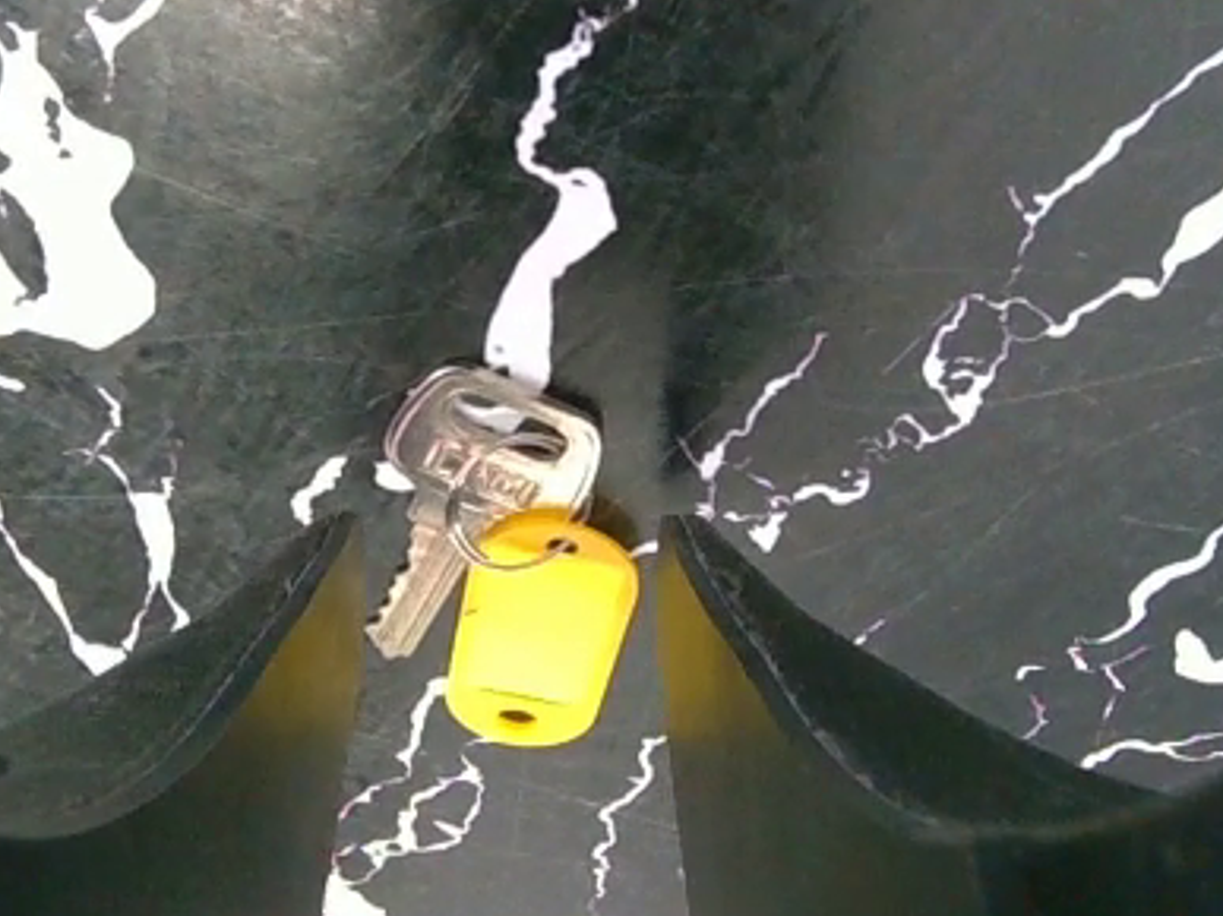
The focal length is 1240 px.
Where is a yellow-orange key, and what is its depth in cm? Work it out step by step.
Location: (541, 623)
Endpoints: (462, 602), (617, 656)
Span in the image = sqrt((617 - 462)^2 + (656 - 602)^2) = 164 px
Real span: about 2.3 cm
Distance = focal length * real span / span in the image = 1240 * 2.3 / 164 = 17.4 cm
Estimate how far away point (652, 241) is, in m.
0.135
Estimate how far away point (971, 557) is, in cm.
15.9
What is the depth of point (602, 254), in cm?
13.6
